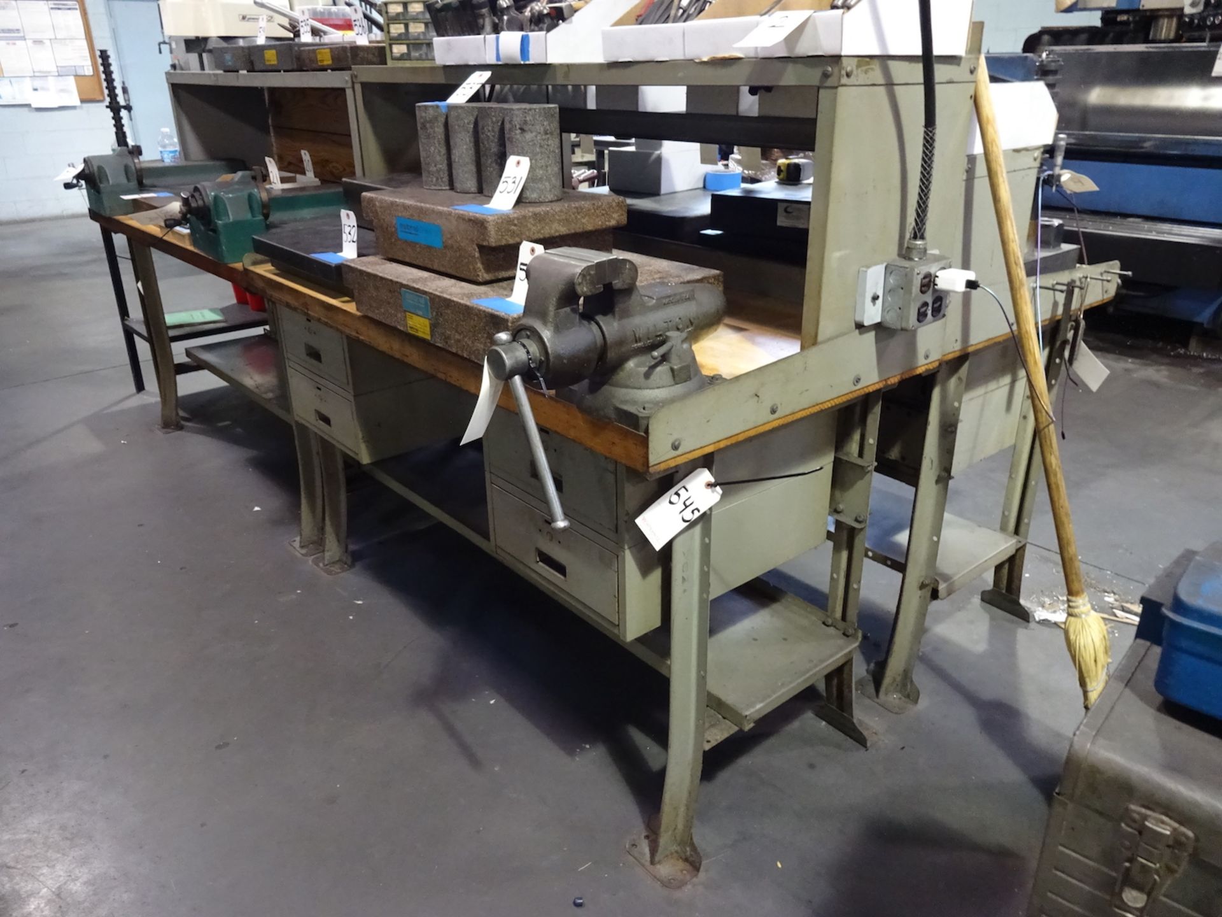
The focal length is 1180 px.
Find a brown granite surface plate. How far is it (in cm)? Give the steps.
Location: (461, 297)
Edge pixels: (358, 305), (718, 283)
Size in the image = sqrt((718 - 358)^2 + (305 - 283)^2) = 361 px
Real size ≈ 59.9 cm
Distance from the camera = focal length * real size / size in the image = 1180 * 59.9 / 361 = 195.8 cm
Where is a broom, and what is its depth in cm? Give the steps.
Location: (1016, 272)
Edge pixels: (981, 56), (1094, 702)
Size in the image = sqrt((1094 - 981)^2 + (702 - 56)^2) = 656 px
Real size ≈ 105.0 cm
Distance from the camera = focal length * real size / size in the image = 1180 * 105.0 / 656 = 188.9 cm
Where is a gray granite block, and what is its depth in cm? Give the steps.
Location: (536, 148)
Edge pixels: (528, 106), (545, 202)
Size in the image = sqrt((545 - 528)^2 + (202 - 106)^2) = 97 px
Real size ≈ 16.8 cm
Distance from the camera = focal length * real size / size in the image = 1180 * 16.8 / 97 = 204.4 cm
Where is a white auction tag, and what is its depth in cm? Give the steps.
Location: (483, 405)
Edge pixels: (466, 444), (487, 358)
Size in the image = sqrt((487 - 466)^2 + (444 - 358)^2) = 89 px
Real size ≈ 12.1 cm
Distance from the camera = focal length * real size / size in the image = 1180 * 12.1 / 89 = 160.4 cm
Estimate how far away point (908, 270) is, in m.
1.811
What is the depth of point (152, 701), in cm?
250.7
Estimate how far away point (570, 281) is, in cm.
160.3
